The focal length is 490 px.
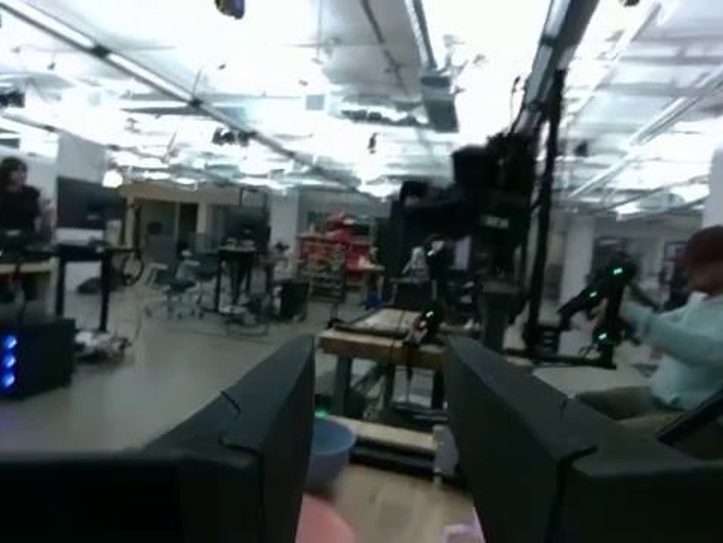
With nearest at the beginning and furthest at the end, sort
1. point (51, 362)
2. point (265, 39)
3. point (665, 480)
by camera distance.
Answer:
point (665, 480) → point (51, 362) → point (265, 39)

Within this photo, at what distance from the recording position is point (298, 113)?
5.38m

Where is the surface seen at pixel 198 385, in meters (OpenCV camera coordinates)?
(-1.248, 0.867, 3.657)

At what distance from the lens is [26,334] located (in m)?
3.07

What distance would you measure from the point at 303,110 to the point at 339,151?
23.42 inches

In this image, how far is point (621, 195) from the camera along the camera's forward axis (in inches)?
189.60

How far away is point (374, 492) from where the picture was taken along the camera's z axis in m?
0.71

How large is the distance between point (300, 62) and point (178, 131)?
75.00 inches

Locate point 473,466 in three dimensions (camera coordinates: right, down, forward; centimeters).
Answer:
(2.0, 3.5, 8.8)

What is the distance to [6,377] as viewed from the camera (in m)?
3.02

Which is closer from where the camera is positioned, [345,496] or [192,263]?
[345,496]

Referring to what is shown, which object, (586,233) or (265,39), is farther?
(586,233)

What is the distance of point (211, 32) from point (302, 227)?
2.24 metres

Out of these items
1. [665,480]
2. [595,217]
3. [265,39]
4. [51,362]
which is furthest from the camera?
[595,217]

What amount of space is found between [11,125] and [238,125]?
2329 millimetres

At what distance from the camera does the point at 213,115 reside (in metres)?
5.49

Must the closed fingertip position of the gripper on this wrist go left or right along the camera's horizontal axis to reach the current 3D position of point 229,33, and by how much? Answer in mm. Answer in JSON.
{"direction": "left", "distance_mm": 1105}

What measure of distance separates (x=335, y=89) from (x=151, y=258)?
2.74 metres

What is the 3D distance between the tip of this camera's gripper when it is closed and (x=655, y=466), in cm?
6.6

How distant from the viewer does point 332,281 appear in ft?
18.00

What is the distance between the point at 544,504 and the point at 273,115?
5771 mm

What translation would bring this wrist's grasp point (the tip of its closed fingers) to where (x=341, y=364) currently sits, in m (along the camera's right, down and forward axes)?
(-0.091, 0.358, 1.877)

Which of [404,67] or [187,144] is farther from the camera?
[187,144]

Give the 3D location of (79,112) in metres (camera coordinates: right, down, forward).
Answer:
(-3.137, -1.764, 5.266)

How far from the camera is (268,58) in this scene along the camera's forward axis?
4.41m

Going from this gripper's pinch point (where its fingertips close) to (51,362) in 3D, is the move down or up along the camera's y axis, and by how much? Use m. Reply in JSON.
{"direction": "down", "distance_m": 0.606}

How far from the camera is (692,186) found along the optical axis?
4.66 meters
